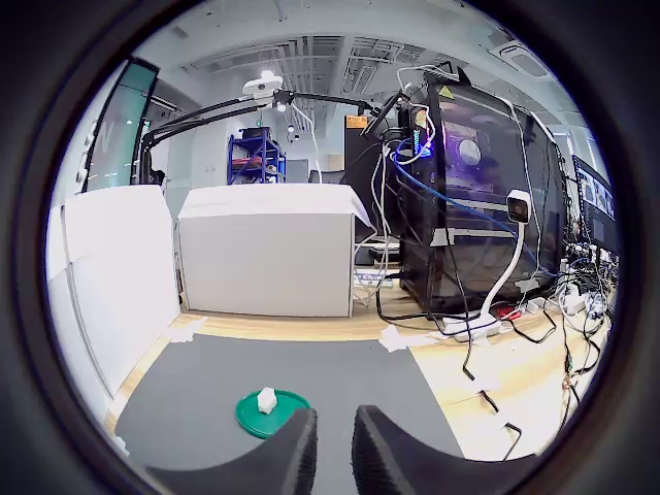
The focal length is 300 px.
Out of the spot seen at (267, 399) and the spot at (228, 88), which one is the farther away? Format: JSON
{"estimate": "spot at (228, 88)"}
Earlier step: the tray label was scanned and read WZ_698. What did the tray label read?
WZ_698
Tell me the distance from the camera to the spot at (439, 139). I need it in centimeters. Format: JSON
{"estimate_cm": 44}
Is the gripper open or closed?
Open
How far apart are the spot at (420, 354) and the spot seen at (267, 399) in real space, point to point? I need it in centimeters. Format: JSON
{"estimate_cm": 24}
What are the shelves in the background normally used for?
Storing things
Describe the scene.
A gripper is over a grey mat on a wooden table, with a small white object on a round green dish. Large white box-like objects stand behind and to the left of the mat. On the right are a big dark machine and many tangled cables, with blue shelves further back.
